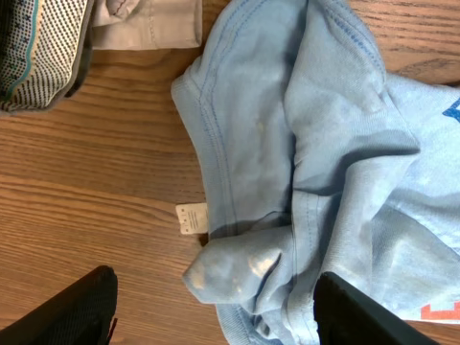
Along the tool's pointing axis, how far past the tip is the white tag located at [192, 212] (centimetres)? around 13.0 cm
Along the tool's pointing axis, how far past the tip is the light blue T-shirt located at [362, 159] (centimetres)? around 10.4 cm
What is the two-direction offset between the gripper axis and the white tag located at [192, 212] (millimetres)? left 19 mm, down 60 mm
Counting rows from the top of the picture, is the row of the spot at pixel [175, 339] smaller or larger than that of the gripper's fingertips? larger
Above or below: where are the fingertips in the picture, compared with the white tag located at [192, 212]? below
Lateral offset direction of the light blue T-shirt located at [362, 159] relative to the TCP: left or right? right
